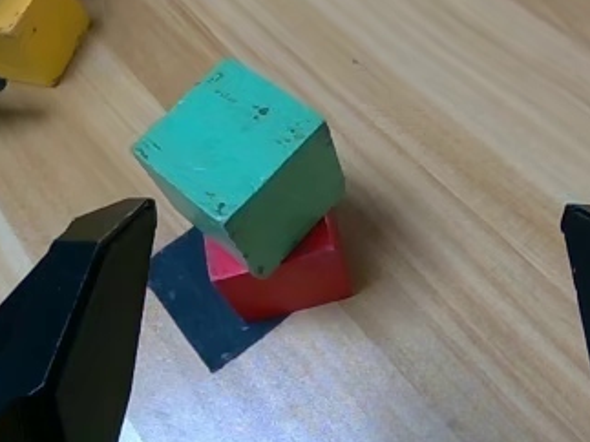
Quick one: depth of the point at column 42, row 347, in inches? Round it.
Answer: 3 in
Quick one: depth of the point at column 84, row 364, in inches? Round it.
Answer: 4 in
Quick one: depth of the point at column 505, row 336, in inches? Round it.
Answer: 9 in
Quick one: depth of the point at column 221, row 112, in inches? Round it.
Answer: 8 in
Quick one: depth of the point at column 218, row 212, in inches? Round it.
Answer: 8 in
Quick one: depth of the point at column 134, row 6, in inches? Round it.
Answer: 14 in
